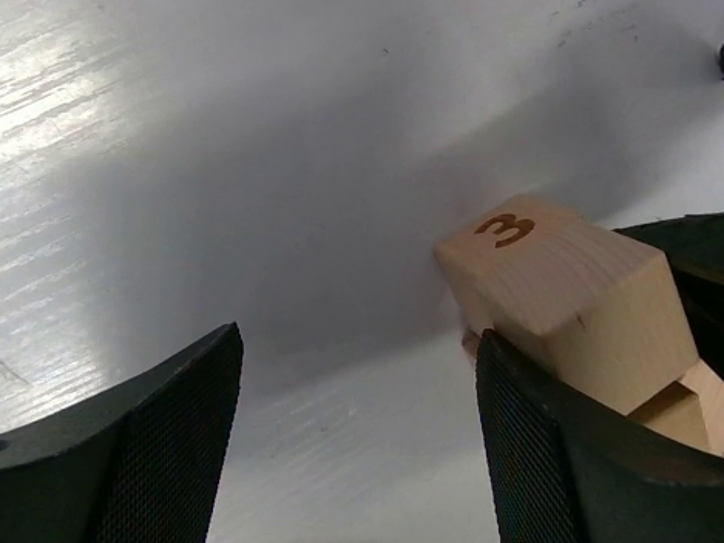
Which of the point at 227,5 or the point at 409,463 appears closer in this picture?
the point at 227,5

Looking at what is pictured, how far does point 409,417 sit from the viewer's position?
7.13 inches

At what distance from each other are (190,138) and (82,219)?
1.22 inches

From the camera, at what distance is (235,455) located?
16.9 centimetres

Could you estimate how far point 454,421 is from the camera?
0.186 m

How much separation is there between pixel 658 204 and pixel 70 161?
16.4cm

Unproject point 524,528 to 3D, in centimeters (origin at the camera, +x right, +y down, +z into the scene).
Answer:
(2.7, 4.2, 9.8)

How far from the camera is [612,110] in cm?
16.9

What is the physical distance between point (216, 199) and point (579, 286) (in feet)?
0.280

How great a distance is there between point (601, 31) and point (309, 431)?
0.449 feet

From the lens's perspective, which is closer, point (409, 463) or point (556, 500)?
point (556, 500)

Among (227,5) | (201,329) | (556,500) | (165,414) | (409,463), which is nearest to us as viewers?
(556,500)

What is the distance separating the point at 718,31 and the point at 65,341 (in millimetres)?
197

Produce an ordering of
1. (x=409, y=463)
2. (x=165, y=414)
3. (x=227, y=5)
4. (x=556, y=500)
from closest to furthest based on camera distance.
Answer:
(x=556, y=500), (x=165, y=414), (x=227, y=5), (x=409, y=463)

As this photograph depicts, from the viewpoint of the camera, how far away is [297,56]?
0.142 meters

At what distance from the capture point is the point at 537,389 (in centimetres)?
10.1

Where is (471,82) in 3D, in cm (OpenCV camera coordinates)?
(2.8, -4.9, 15.5)

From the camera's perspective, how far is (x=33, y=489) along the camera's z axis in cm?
6.4

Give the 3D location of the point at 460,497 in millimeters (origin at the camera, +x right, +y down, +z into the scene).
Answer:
(32, 74, 196)

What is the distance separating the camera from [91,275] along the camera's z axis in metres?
0.144

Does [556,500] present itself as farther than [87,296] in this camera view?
No

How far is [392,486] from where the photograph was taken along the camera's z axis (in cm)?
18.7
